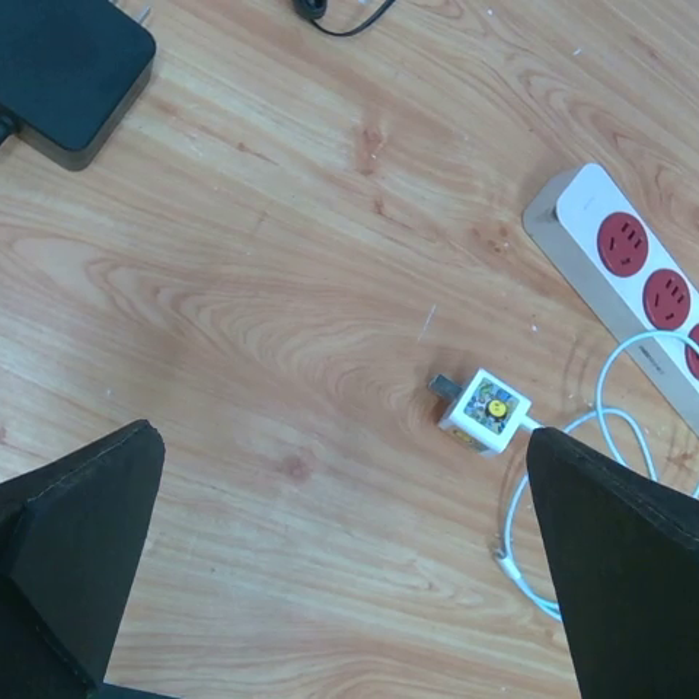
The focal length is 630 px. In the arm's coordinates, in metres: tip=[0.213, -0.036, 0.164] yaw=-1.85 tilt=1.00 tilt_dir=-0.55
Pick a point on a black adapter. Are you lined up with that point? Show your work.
Black adapter: at (44, 61)
Where the gripper would land, going straight down: (221, 416)
Gap right in the image ≈ -0.080 m
Gap up in the image ≈ 0.138 m
Image right, in the arm's axes = (cos(yaw), sin(yaw)) = (cos(-1.85), sin(-1.85)) = (-0.276, -0.961)
Image up, in the arm's axes = (-sin(yaw), cos(yaw)) = (0.961, -0.276)
Move = gap right × image right + gap up × image up = -0.080 × (-0.276, -0.961) + 0.138 × (0.961, -0.276) = (0.155, 0.039) m
Goal = tip + move = (0.213, -0.036) + (0.155, 0.039) = (0.368, 0.003) m
Distance to move = √(0.155² + 0.039²) = 0.160 m
Lined up (within 0.02 m)? 0.160 ≥ 0.02, so no
